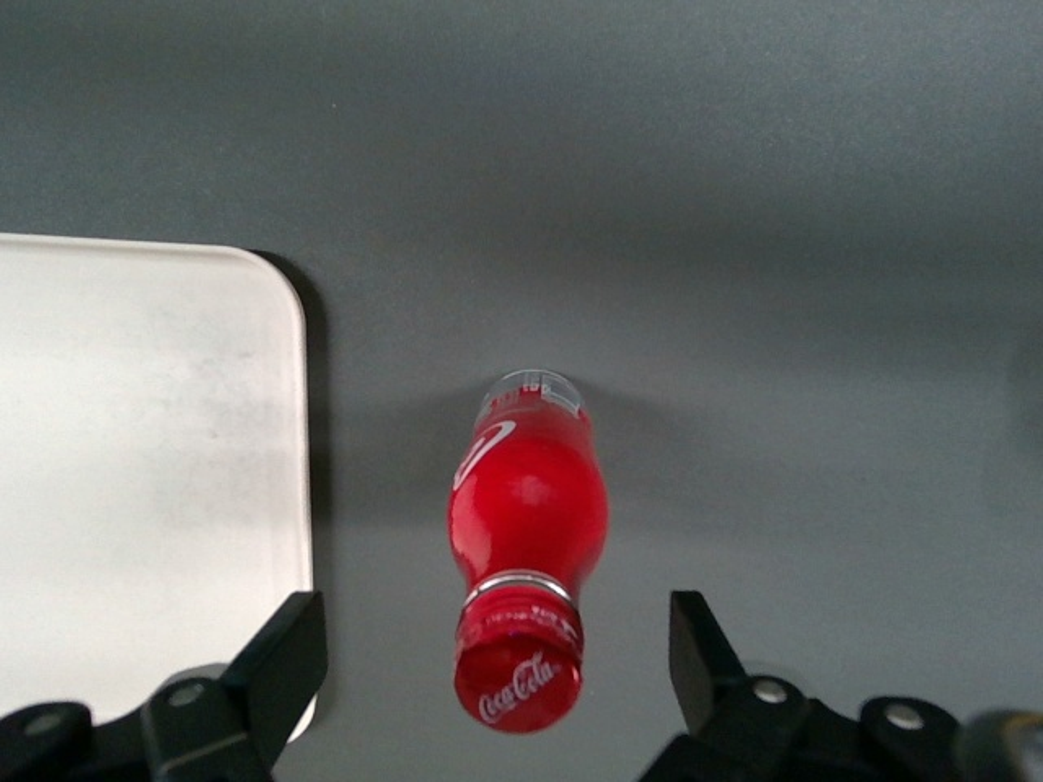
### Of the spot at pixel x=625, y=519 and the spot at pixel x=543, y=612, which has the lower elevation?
It's the spot at pixel x=625, y=519.

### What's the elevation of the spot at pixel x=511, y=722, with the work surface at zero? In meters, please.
It's 0.177 metres up.

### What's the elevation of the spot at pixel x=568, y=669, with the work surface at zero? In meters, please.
Its height is 0.177 metres.

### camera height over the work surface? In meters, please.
It's 0.285 metres up.

